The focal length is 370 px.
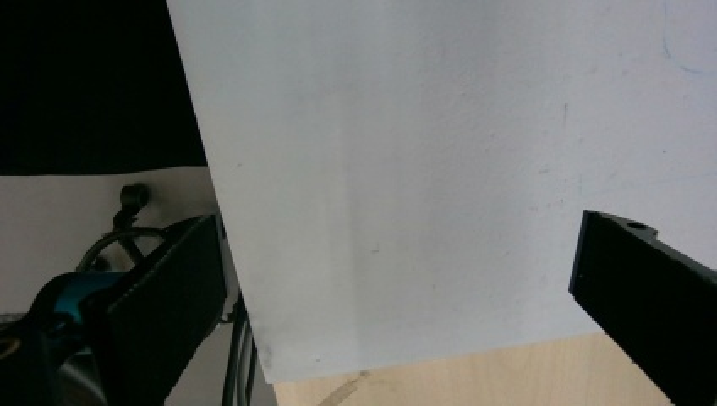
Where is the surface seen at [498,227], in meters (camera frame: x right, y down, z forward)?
(0.101, 0.018, 0.266)

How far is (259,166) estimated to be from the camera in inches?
9.48

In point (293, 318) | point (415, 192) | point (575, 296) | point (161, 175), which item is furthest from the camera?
point (161, 175)

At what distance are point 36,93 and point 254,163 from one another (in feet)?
0.719

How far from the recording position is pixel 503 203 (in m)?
0.261

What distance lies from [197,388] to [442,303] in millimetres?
1153

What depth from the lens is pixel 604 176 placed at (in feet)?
0.856

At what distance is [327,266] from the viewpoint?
265mm

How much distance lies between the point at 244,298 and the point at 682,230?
13.20 inches

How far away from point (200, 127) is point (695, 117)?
0.334 m

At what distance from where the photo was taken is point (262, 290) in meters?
0.268

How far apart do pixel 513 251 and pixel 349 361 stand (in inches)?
6.02

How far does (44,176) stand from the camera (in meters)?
0.893

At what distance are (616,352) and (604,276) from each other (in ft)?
1.081

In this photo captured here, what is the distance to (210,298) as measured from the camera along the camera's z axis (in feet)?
0.302

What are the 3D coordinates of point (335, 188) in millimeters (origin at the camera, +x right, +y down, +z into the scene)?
(-15, -9, 249)

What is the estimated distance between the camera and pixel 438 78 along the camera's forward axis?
23.2cm

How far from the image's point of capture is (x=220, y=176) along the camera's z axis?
0.791ft

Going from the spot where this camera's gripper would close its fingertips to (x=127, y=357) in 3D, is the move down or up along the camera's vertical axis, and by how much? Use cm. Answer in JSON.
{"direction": "down", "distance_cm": 2.0}

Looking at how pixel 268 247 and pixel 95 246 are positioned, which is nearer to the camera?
pixel 268 247

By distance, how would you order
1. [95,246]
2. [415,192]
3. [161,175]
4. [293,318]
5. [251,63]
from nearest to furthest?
1. [251,63]
2. [415,192]
3. [293,318]
4. [95,246]
5. [161,175]

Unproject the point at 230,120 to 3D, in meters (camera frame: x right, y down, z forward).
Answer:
(-0.080, -0.051, 0.231)

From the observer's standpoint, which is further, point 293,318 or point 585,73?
point 293,318

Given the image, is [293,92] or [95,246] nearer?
[293,92]

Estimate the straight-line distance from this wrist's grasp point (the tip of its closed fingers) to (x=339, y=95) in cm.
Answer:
14.1

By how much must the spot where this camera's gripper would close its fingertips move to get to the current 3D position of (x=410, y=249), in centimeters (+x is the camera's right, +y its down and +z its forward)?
(2.9, 2.8, 15.3)

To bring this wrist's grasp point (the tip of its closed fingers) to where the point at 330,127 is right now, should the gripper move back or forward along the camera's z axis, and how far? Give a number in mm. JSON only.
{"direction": "forward", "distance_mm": 124}
